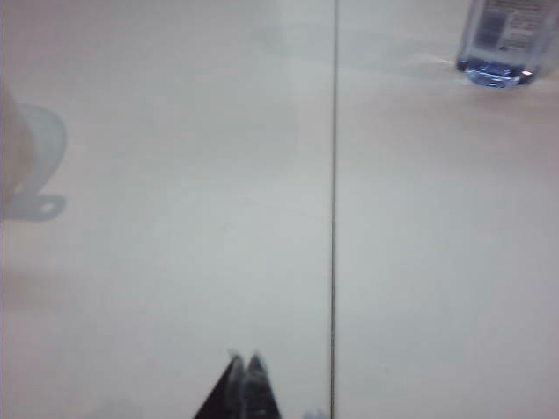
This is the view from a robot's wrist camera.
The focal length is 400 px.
Q1. If I'm looking through this camera, how far away is the spot at pixel (202, 38)?
A1. 39.1 centimetres

Q2. What's the camera's distance to the spot at pixel (115, 80)?
A2. 34.8 centimetres

Q3. depth from camera for the spot at pixel (47, 368)
A3. 18.5 centimetres

